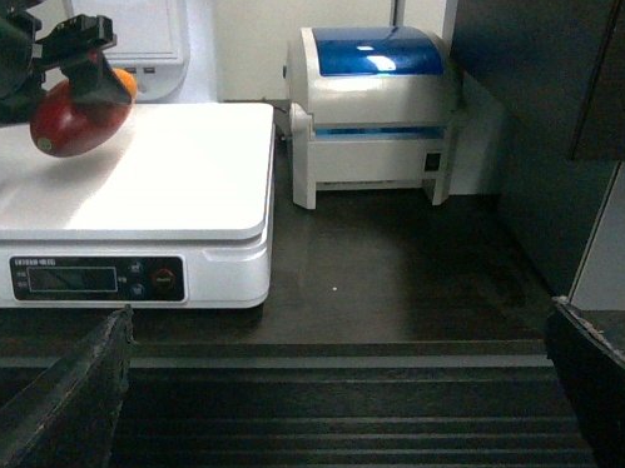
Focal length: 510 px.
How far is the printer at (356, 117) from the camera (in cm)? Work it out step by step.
Real span: about 16.7 cm
Endpoints: (290, 118), (455, 116)
Apparent span = sqrt((455 - 290)^2 + (118 - 116)^2) = 165 px
Depth = focal length * real span / apparent span = 510 * 16.7 / 165 = 51.6 cm
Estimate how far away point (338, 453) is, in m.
0.45
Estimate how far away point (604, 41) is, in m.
0.26
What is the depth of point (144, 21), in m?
0.60
